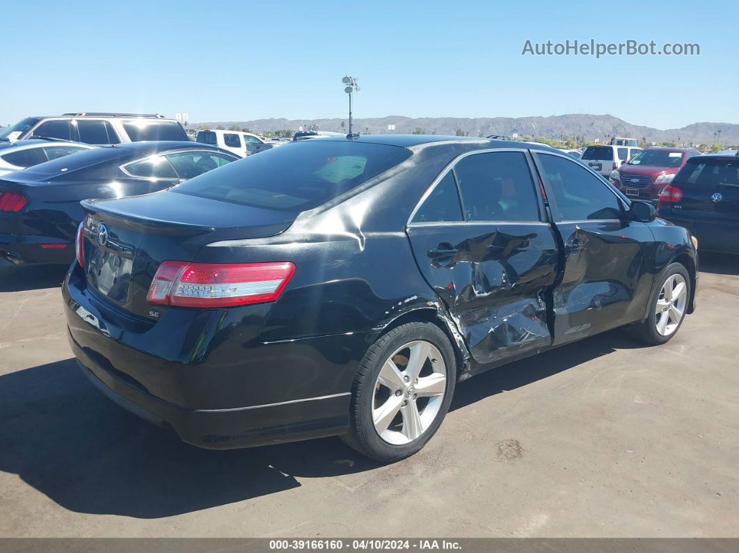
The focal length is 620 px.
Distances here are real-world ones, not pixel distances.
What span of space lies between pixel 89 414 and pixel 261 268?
68.2 inches

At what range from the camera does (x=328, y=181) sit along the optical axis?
3.34 m

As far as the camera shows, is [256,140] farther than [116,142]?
Yes

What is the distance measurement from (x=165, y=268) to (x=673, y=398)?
3524 millimetres

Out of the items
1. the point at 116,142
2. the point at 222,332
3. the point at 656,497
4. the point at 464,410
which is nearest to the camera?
the point at 222,332

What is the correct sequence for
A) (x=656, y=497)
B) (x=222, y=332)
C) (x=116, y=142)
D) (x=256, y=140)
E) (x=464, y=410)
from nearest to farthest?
1. (x=222, y=332)
2. (x=656, y=497)
3. (x=464, y=410)
4. (x=116, y=142)
5. (x=256, y=140)

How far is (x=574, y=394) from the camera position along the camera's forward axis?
4285 mm

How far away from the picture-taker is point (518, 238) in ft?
12.6

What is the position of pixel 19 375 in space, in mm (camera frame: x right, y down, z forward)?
(-2343, 662, 4137)

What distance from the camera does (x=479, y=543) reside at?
2676 mm

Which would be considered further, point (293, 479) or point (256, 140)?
point (256, 140)

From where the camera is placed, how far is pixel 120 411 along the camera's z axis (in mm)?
3670

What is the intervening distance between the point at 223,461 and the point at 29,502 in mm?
895

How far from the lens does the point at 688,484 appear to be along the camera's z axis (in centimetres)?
323

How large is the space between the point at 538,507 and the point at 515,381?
5.23 ft

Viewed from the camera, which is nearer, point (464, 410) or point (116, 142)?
point (464, 410)

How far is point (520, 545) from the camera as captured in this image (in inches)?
105

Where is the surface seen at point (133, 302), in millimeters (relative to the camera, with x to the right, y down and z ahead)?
(-1089, 122, 2854)

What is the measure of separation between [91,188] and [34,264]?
967 millimetres

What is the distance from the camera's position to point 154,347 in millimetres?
2672

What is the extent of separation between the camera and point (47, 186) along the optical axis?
622 cm

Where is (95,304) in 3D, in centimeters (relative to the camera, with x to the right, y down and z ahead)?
(-139, 14, 314)

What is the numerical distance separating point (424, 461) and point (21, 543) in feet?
6.25
